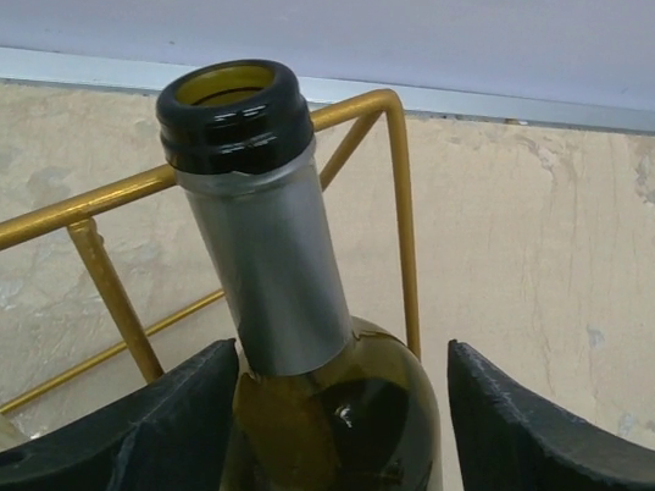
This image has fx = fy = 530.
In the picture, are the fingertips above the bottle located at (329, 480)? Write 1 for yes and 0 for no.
1

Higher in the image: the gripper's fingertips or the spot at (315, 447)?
the gripper's fingertips

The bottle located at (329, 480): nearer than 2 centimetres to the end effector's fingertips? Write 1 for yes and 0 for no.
0

